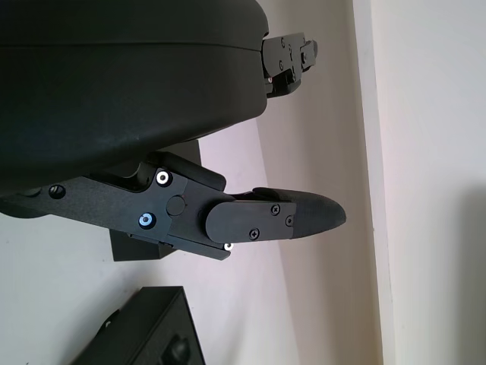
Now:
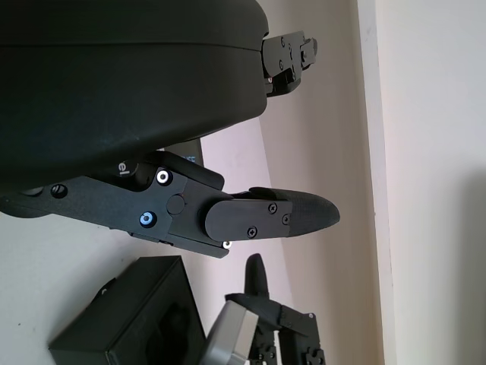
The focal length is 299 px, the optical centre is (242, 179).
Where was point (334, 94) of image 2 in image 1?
[332, 113]
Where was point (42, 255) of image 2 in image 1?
[48, 295]
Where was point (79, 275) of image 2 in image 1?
[84, 310]
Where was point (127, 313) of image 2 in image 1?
[130, 349]
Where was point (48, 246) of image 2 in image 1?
[54, 285]
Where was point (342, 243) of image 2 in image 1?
[342, 259]
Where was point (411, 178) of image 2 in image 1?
[409, 195]
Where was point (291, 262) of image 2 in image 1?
[291, 277]
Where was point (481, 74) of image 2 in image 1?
[475, 94]
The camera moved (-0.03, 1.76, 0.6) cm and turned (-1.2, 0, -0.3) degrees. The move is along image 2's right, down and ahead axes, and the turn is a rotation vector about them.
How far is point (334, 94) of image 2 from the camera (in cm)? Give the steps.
Match in image 1: (332, 113)
Lens distortion: small
Without the rotation = (332, 113) rotated by (1.2, 0, 0.3) degrees = (333, 107)
Shift in y = 107 - 94 = 13 px
Pixels from centre = 107 - 179 = -72 px
Depth = (focal length * move down - pixels from centre * move ahead) / shift = (299 * 1.76 - (-72) * 0.6) / 13 = (526.24 - (-43.2)) / 13 = 569.44 / 13 = 43.8 cm
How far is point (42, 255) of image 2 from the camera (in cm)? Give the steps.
Match in image 1: (48, 295)
Lens distortion: small
Without the rotation = (48, 295) rotated by (1.2, 0, 0.3) degrees = (49, 287)
Shift in y = 287 - 255 = 32 px
Pixels from centre = 287 - 179 = 108 px
Depth = (focal length * move down - pixels from centre * move ahead) / shift = (299 * 1.76 - 108 * 0.6) / 32 = (526.24 - 64.8) / 32 = 461.44 / 32 = 14.4 cm
